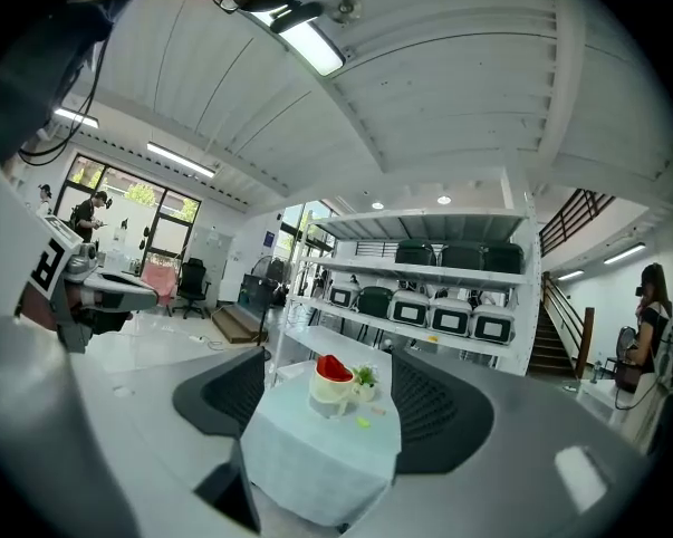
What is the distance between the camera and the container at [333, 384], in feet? 1.9
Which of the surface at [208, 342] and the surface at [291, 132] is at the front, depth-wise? surface at [291, 132]
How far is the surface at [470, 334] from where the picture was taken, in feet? 3.0
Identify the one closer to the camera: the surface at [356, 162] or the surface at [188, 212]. surface at [356, 162]
